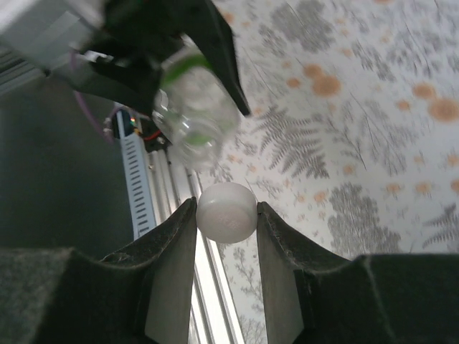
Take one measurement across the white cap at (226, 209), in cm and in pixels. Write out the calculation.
Actual span ≈ 3.3 cm
Endpoints: (226, 182), (226, 244)
Apparent span = 244 - 182 = 62 px
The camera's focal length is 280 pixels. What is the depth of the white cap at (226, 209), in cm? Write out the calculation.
Depth = focal length * actual span / apparent span = 280 * 3.3 / 62 = 14.9 cm
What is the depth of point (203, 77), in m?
0.20
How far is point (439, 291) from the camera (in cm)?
3.2
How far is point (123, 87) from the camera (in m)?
0.20
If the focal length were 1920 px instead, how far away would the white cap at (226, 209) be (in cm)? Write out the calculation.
Depth = focal length * actual span / apparent span = 1920 * 3.3 / 62 = 102.2 cm
